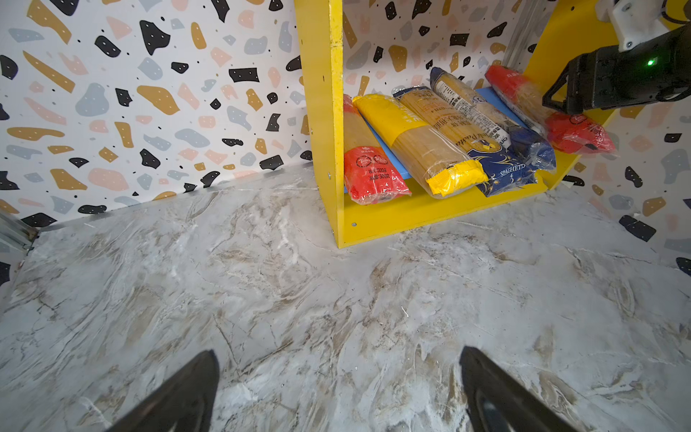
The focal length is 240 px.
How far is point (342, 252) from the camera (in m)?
0.459
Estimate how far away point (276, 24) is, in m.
0.438
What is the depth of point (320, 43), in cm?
25.4
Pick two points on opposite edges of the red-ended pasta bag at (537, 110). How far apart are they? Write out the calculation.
True size ≈ 27.1 cm
Opposite edges: (485, 77), (602, 152)
Apparent size = √((602 - 485)² + (152 - 77)²) = 139 px
